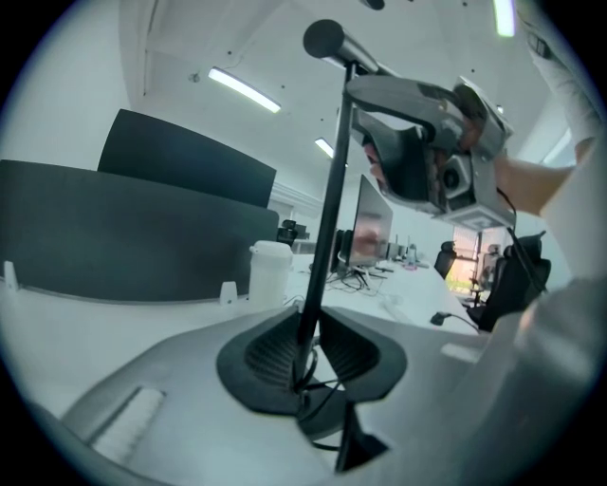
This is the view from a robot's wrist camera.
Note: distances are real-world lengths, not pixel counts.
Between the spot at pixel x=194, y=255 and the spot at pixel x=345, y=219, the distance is 438.1 centimeters.
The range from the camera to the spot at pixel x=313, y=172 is 464.0 centimeters.
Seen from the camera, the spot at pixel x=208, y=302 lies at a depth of 30.8 centimeters.
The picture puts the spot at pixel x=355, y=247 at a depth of 54.3 centimeters.
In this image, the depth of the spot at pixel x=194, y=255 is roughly 26.8 centimeters.
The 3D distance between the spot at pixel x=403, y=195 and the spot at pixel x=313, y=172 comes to 506.6 centimeters.
